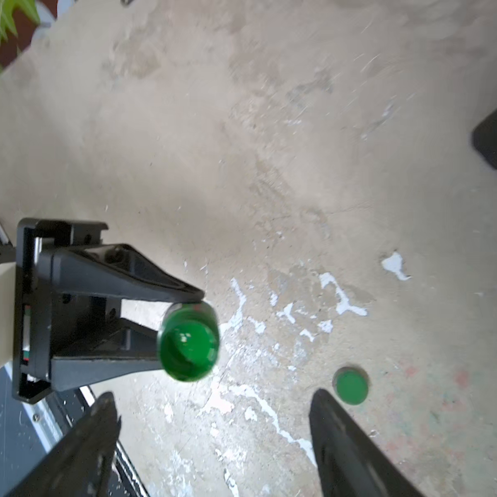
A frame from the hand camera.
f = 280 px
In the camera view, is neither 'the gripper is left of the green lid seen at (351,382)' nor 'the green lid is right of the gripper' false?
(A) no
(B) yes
(B) yes
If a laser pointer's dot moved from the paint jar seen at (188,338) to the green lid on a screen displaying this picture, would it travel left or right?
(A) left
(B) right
(B) right
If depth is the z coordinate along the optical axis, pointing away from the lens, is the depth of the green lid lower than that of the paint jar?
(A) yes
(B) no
(B) no
